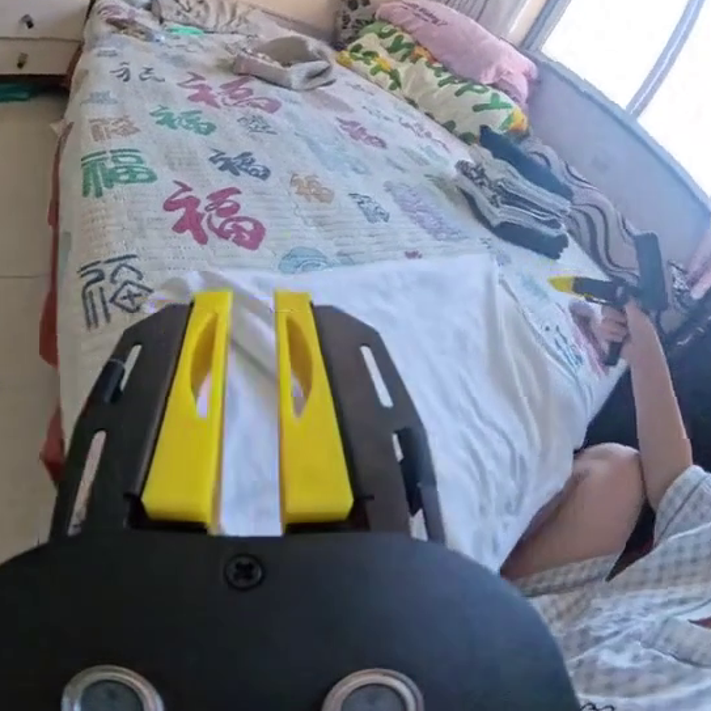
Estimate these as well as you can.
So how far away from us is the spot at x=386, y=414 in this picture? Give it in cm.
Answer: 8.7 centimetres
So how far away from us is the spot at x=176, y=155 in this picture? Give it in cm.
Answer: 39.8 centimetres
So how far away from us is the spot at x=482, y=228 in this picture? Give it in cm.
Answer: 76.3 centimetres
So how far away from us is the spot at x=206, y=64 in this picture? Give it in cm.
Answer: 64.0 centimetres
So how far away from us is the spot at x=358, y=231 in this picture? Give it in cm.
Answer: 49.3 centimetres
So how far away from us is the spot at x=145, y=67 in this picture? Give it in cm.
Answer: 52.1 centimetres
